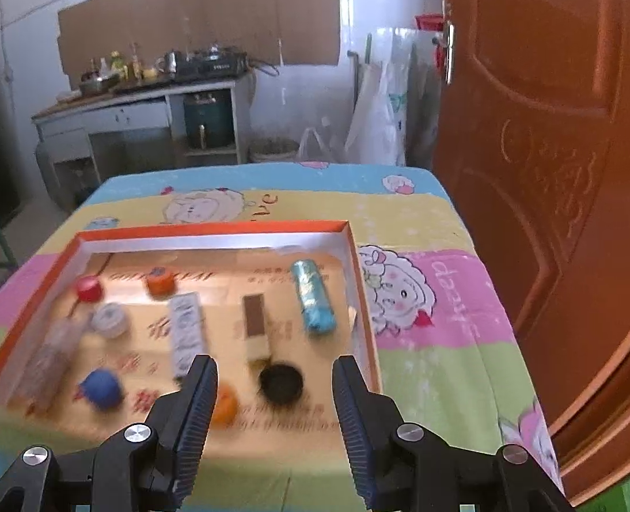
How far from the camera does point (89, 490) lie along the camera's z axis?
54 millimetres

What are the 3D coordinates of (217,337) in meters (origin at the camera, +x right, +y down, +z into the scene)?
(-0.073, 0.062, 0.258)

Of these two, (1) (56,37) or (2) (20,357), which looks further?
(1) (56,37)

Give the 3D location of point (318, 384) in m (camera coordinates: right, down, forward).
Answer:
(0.004, 0.087, 0.232)

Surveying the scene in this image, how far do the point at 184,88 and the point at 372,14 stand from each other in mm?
1137

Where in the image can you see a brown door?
(572, 136)

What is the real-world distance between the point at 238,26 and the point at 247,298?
198.3 centimetres

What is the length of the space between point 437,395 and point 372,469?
182mm

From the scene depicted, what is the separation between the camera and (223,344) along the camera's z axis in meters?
0.25

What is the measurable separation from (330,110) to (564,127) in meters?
1.68

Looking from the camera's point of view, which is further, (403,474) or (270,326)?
(270,326)

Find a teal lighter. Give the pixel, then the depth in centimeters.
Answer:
(313,300), 27.6 centimeters

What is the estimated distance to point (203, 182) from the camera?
49.3 centimetres

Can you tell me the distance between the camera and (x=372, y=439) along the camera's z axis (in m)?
0.08

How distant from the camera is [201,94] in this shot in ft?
5.06

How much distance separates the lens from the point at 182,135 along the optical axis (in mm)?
1646

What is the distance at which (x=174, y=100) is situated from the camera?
58.99 inches

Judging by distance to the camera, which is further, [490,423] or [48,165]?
[48,165]

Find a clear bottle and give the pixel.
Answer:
(54, 357)

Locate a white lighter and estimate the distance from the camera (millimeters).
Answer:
(185, 329), 249 millimeters

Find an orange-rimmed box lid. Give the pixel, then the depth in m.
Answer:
[356, 283], 0.291 m

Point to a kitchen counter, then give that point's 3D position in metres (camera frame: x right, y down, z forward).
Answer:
[147, 103], at (-0.782, -0.742, 1.454)

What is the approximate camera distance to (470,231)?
844mm
